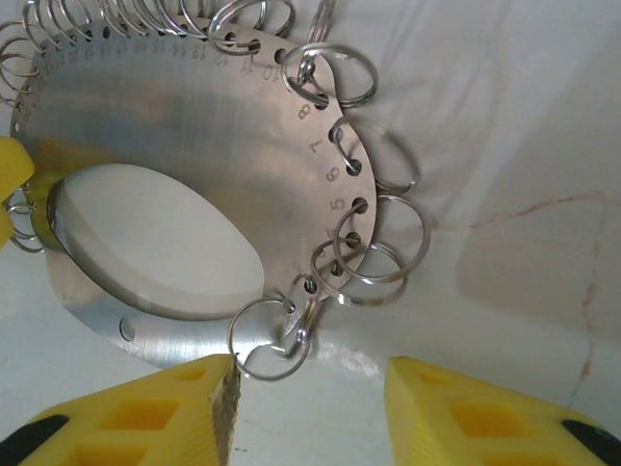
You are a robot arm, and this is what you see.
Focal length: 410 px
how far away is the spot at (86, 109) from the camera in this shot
159 millimetres from the camera.
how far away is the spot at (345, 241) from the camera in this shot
107 millimetres from the camera.
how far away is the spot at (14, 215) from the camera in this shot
196 millimetres from the camera.
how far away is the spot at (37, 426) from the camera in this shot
61 millimetres from the camera.
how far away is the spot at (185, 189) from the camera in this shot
136 millimetres from the camera.
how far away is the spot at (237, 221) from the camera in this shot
125 millimetres from the camera.
